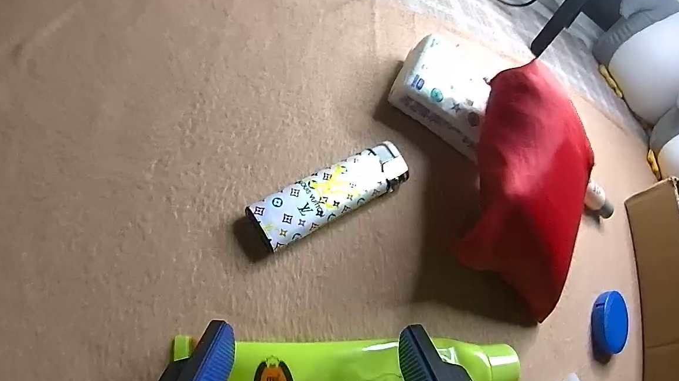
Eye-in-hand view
**Question:** On screen, relative to the patterned lighter, is the tissue pack up or down?
**Answer:** up

**Question:** Going by the photo, to move the patterned lighter to where the tissue pack is, would you go right or left?
**Answer:** right

**Question:** Please say whether the patterned lighter is too wide for gripper fingers that open to 44 mm. Return a boolean.
**Answer:** false

